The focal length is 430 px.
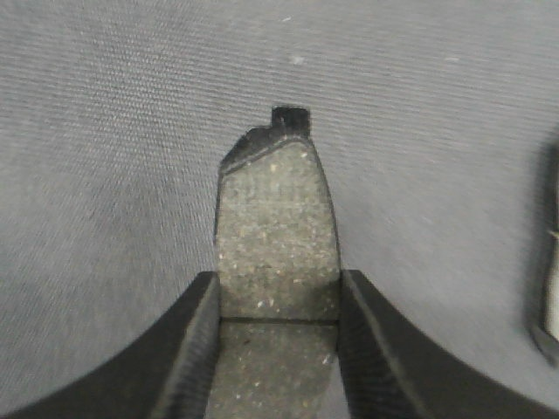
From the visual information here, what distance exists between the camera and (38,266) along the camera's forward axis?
194mm

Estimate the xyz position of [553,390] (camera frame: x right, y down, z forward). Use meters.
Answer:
(0.133, 0.095, 0.210)

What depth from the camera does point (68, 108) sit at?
194 millimetres

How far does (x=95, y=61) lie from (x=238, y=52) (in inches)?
2.51

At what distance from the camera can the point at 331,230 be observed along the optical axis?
0.118 metres

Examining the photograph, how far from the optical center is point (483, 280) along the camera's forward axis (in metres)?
0.208

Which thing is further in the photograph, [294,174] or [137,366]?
[294,174]

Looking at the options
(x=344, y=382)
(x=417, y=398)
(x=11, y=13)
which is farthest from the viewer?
(x=11, y=13)

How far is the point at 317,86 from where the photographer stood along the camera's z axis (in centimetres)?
20.1

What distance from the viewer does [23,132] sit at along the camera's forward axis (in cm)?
19.2

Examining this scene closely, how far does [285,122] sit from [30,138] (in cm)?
13.2

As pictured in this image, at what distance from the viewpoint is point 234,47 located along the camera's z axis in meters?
0.199

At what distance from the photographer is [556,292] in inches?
7.73

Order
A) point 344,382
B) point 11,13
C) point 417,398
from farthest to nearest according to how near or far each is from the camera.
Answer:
point 11,13, point 344,382, point 417,398

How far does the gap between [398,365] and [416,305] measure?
143mm

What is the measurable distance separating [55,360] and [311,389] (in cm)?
13.7

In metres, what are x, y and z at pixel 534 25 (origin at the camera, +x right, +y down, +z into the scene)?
(0.123, -0.082, 0.209)

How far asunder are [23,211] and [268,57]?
0.427ft

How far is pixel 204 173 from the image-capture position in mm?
198

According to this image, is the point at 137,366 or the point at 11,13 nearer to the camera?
the point at 137,366

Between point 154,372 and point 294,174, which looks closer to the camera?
point 154,372

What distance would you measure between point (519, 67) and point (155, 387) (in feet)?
0.706

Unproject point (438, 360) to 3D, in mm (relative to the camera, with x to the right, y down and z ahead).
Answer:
(27, 28, 74)
